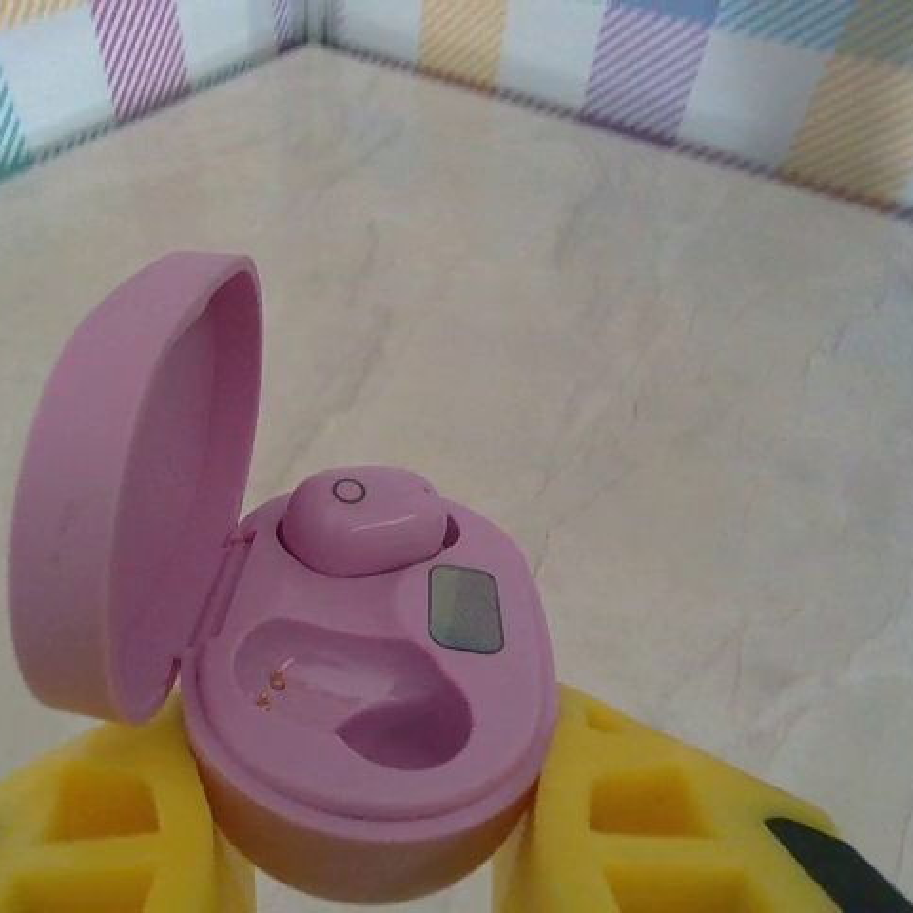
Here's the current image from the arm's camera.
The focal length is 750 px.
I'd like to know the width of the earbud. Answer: 2.1 centimeters
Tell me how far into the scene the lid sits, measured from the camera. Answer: 5.9 centimeters
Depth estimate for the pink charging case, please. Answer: 8.3 centimeters
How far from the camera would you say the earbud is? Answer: 9.1 centimeters
